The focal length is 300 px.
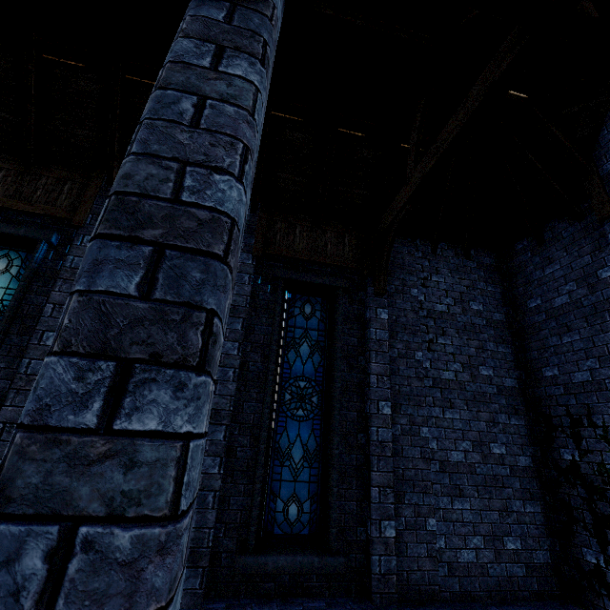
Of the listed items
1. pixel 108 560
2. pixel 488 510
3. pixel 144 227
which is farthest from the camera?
pixel 488 510

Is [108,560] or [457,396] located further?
[457,396]

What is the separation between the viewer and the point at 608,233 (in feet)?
17.6

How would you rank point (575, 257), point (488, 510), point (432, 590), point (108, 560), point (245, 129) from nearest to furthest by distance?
1. point (108, 560)
2. point (245, 129)
3. point (432, 590)
4. point (488, 510)
5. point (575, 257)

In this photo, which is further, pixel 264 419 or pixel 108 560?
pixel 264 419

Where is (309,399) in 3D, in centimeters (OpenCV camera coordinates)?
(9, 191, 614)

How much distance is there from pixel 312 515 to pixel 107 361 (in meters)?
5.79

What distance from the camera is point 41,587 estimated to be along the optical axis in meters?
0.71

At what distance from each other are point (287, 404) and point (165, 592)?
212 inches

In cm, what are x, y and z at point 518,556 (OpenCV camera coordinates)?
(382, 450, 547)

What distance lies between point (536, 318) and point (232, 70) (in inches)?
306

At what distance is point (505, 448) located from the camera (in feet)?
20.2

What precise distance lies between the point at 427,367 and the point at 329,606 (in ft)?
14.2

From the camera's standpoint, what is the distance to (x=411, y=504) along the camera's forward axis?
17.8ft

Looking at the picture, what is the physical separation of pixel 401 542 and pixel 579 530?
3219mm

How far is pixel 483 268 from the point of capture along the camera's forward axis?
25.6 ft

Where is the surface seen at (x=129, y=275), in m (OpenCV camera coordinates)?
(-0.59, -0.10, 1.02)

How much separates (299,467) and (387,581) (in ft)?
7.03

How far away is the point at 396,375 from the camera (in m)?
6.25

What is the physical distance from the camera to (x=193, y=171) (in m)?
1.23

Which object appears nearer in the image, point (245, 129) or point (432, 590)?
point (245, 129)

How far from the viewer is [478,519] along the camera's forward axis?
5555mm

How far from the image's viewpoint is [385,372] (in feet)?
20.2
